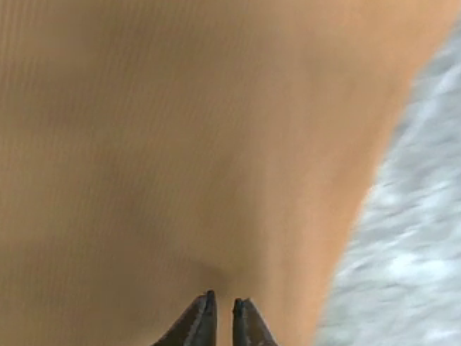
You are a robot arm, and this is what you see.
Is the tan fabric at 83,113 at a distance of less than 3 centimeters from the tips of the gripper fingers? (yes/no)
No.
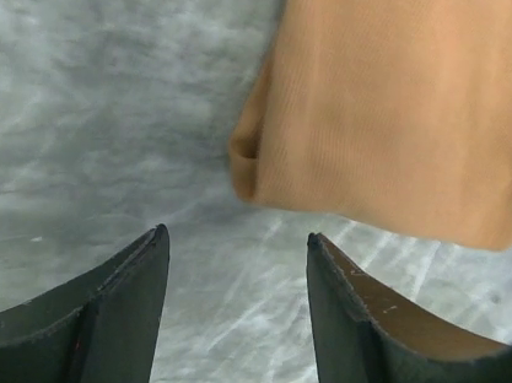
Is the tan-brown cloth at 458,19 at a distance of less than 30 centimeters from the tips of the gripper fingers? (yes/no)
Yes.
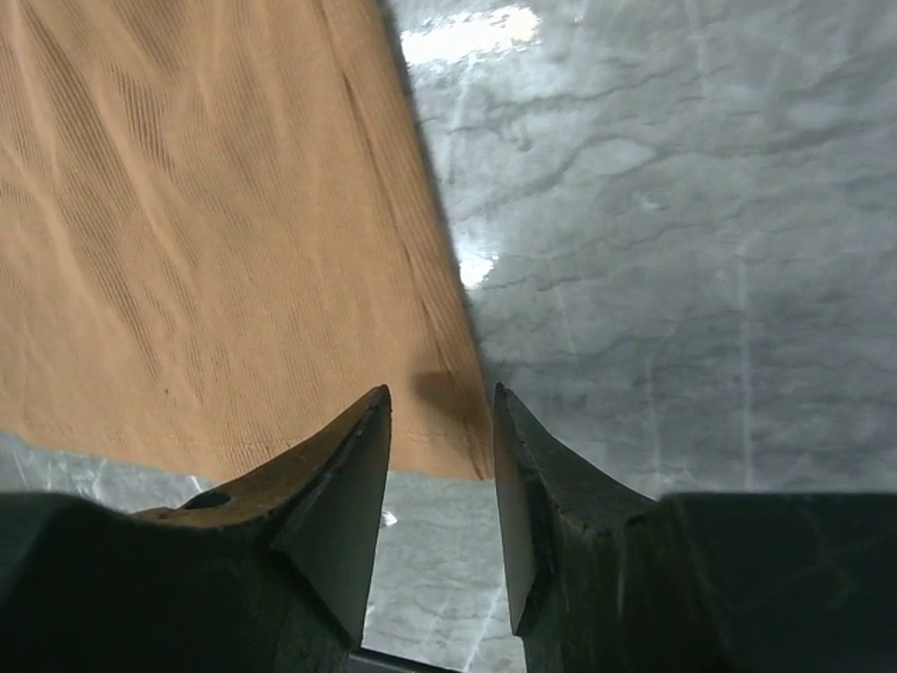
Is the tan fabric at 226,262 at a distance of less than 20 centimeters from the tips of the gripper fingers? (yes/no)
Yes.
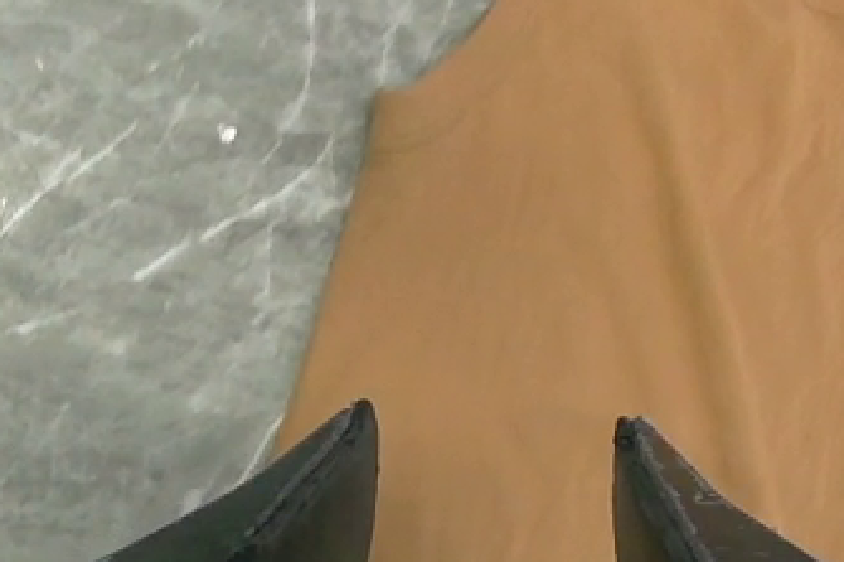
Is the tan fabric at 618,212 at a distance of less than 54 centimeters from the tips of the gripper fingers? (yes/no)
Yes.
